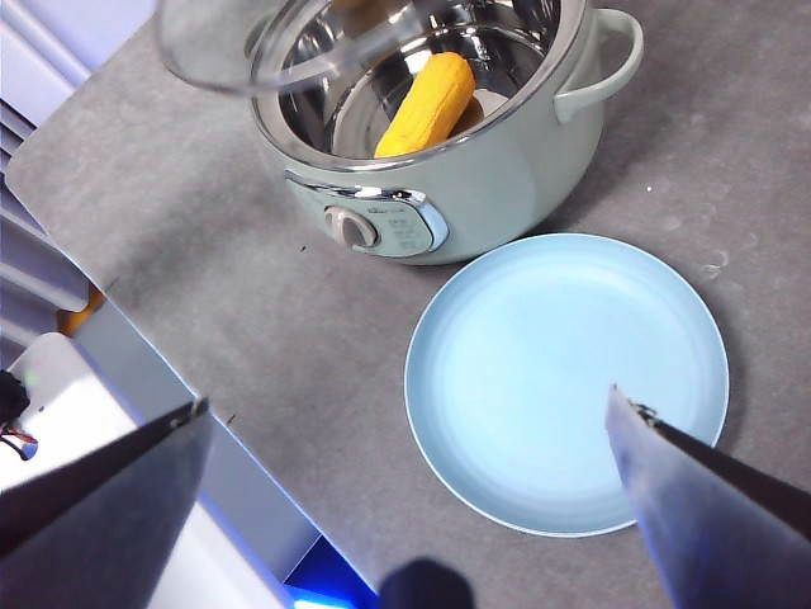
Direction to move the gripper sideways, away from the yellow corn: left.
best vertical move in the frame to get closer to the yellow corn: up
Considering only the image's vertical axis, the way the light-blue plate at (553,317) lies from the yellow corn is down.
